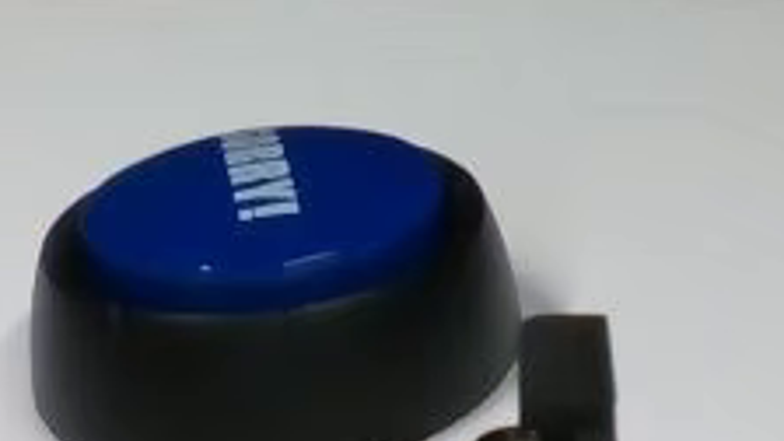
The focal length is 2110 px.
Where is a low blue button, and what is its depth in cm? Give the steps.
Position in the image: (257, 218)
Edge pixels: (82, 235), (445, 207)
Size in the image = √((445 - 82)² + (235 - 207)²) = 364 px
Actual size ≈ 6.3 cm
Depth = focal length · actual size / size in the image = 2110 · 6.3 / 364 = 36.5 cm
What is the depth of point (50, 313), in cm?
36.2
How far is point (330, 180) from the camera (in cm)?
37.0
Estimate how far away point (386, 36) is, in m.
0.554
